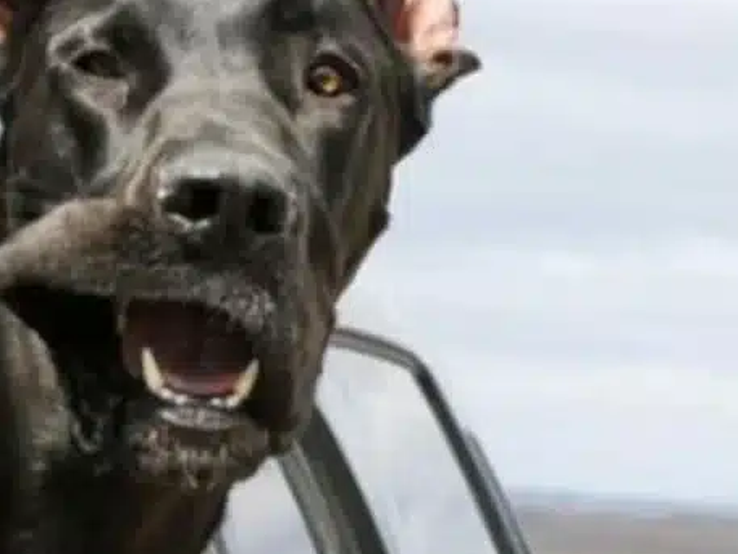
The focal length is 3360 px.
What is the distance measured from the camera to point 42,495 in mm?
3631

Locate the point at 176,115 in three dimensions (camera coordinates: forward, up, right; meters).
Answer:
(3.51, 0.17, -0.20)

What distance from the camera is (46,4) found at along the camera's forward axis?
3943mm

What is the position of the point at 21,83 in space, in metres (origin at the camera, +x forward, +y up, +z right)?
(3.86, 0.22, -0.40)

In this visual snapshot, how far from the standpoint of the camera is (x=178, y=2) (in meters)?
3.78

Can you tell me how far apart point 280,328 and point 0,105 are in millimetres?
619

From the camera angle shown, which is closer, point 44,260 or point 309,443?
point 44,260

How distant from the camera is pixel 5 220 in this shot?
12.0ft

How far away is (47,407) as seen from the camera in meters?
3.63

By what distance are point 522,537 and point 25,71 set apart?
1.46m

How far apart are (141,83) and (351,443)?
804 mm

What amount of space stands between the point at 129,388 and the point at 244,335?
180 mm

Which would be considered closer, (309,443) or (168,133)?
(168,133)

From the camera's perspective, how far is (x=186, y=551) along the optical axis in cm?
370

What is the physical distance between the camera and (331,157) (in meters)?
3.79

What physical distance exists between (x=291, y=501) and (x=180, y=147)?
848 millimetres

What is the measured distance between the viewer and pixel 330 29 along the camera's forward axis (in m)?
3.89

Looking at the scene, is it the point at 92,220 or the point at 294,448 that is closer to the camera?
the point at 92,220

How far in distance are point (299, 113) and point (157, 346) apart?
36cm

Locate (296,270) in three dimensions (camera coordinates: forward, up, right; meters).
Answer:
(3.48, 0.01, -0.08)

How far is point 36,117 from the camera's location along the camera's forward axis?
376cm
